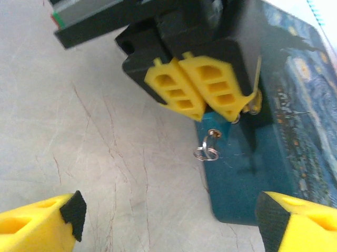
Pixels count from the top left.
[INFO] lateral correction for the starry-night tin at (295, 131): Right.
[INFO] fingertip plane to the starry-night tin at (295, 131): 51 mm.
